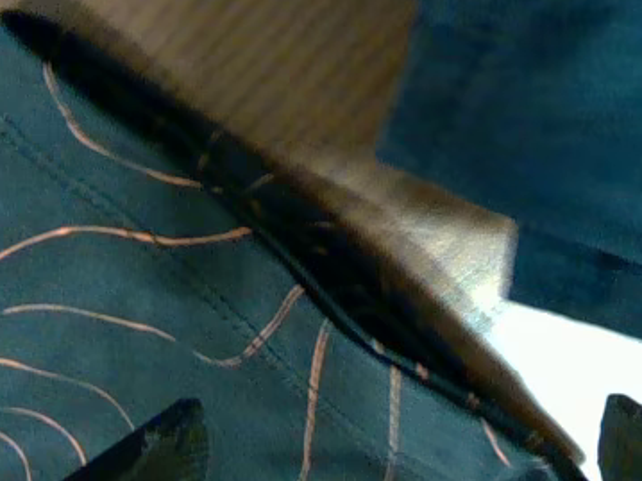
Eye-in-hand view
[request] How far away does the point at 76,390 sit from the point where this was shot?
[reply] Roughly 0.157 m.
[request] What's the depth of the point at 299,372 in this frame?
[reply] 0.144 m, roughly.
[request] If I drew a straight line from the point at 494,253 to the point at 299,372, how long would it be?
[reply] Roughly 0.055 m in a straight line.
